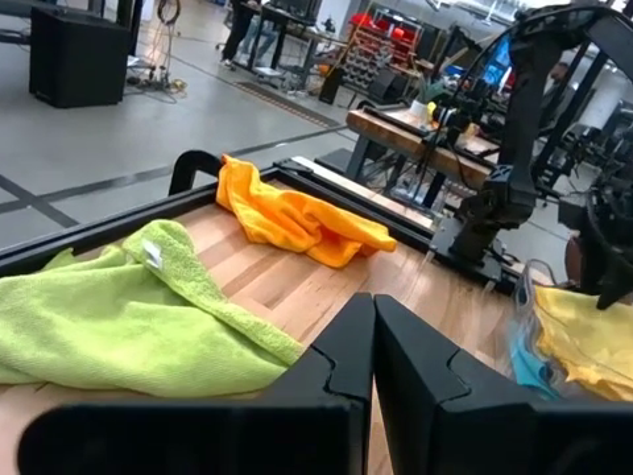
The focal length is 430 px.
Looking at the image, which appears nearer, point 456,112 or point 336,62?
point 456,112

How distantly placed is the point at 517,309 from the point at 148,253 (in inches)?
18.08

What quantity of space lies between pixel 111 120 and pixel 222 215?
279.4cm

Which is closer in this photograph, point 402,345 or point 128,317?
point 402,345

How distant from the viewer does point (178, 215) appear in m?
0.55

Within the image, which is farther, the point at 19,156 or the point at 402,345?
the point at 19,156

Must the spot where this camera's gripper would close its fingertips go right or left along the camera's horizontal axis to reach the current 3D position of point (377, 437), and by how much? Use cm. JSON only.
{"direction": "right", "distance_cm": 3.5}

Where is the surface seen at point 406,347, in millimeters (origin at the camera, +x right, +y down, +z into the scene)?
(16, 19, 74)

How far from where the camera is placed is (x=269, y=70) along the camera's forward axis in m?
5.28

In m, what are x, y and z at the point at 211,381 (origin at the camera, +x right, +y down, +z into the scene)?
(-0.078, 0.109, 0.325)

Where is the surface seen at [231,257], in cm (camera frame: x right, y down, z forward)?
(-9.9, 2.4, 51.0)

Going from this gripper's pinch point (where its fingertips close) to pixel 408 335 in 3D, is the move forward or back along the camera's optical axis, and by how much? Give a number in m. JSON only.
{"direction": "back", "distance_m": 0.030}

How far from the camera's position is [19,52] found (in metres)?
3.50

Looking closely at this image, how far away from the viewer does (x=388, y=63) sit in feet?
15.34

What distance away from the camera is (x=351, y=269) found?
57.9 cm

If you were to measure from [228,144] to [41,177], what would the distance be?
56.47 inches

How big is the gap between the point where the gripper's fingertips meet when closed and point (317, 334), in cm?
34.2

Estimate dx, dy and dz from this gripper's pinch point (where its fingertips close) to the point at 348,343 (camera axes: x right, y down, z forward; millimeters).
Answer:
(-11, -1, -33)

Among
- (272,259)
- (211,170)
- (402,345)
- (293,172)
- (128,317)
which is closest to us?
(402,345)

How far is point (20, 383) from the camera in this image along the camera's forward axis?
29.1cm

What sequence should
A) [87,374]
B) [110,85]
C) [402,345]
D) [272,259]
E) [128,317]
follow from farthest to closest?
1. [110,85]
2. [272,259]
3. [128,317]
4. [87,374]
5. [402,345]

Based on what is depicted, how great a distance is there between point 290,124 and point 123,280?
4.14m

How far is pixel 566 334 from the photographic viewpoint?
1.506 feet

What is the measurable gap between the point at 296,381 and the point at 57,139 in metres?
2.88

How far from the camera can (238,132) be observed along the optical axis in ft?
11.87

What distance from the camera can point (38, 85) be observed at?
282.7cm

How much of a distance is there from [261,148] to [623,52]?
3.14m
